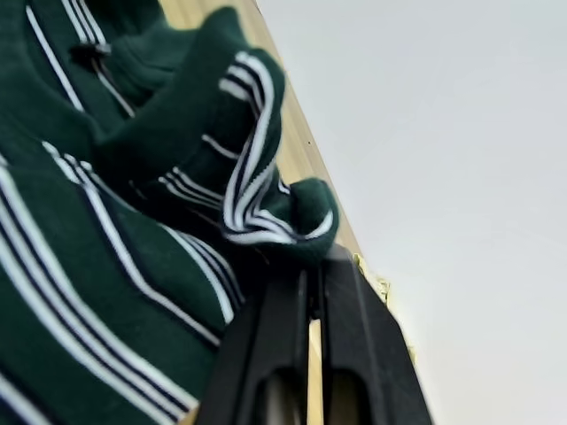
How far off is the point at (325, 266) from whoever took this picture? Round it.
7 centimeters

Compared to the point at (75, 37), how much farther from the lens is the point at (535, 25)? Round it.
28 centimeters

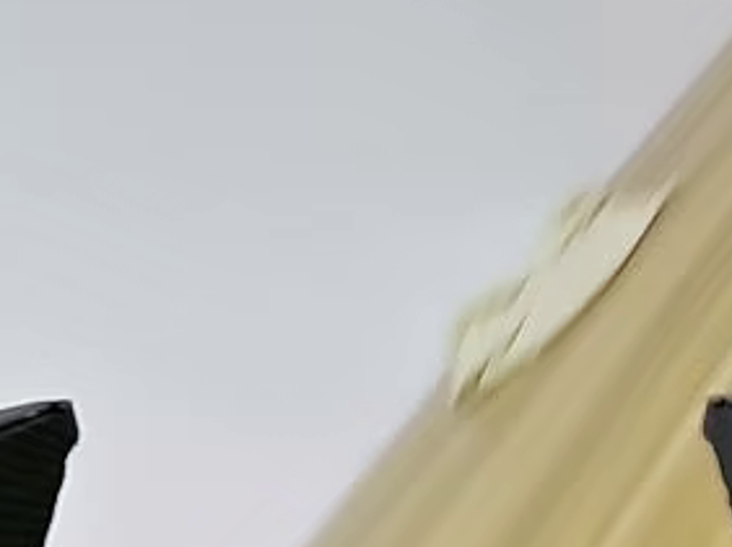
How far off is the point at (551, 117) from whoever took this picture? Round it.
76 centimeters

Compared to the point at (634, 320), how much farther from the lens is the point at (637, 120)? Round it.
30 centimeters

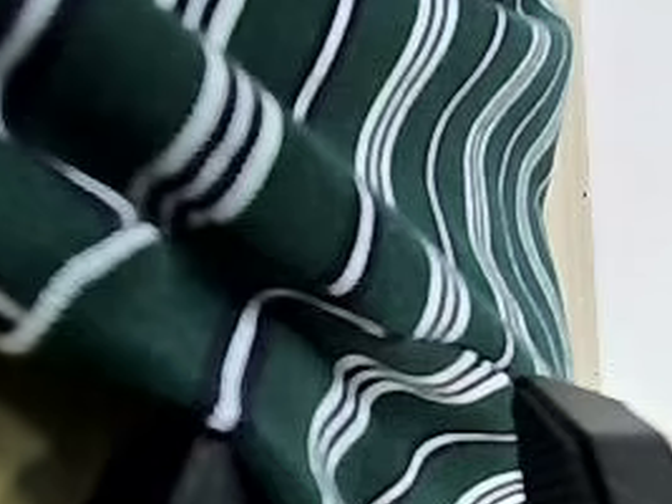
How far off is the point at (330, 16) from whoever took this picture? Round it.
10 centimeters

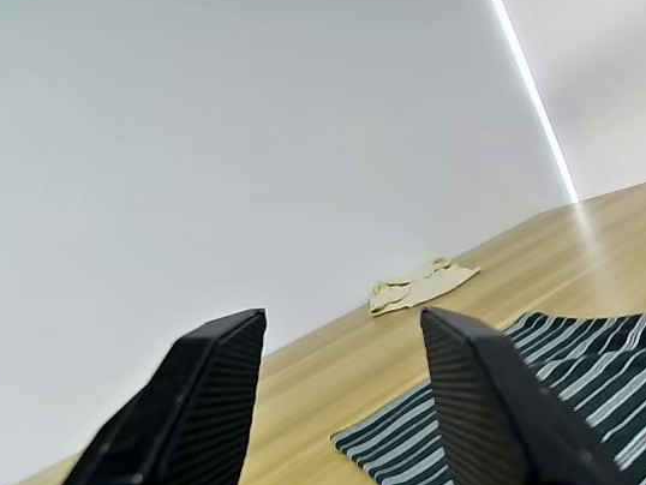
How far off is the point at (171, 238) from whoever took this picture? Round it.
68 centimeters

